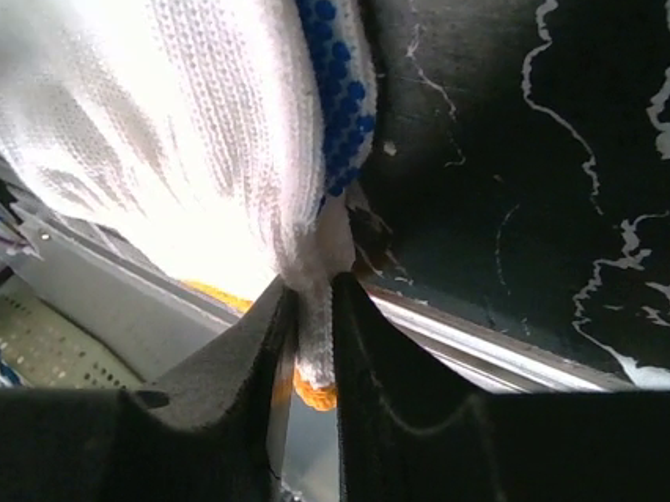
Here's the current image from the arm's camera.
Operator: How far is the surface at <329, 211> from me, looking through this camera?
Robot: 12.1 centimetres.
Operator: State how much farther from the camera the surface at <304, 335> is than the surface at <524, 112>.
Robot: 5.1 centimetres.
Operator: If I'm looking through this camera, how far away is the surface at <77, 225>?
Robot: 32.5 centimetres.
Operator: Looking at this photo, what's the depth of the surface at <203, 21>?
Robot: 9.2 centimetres.
